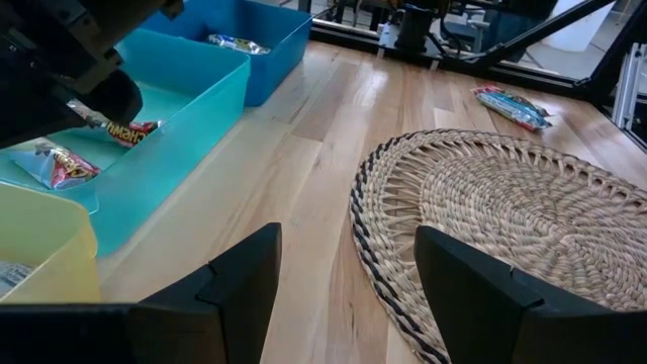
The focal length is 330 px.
* **required lateral move for the yellow bin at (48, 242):** left
* **EE vertical move in image to aim at the yellow bin:** down
* **TCP to the yellow bin along tool axis (millimeters):** 57
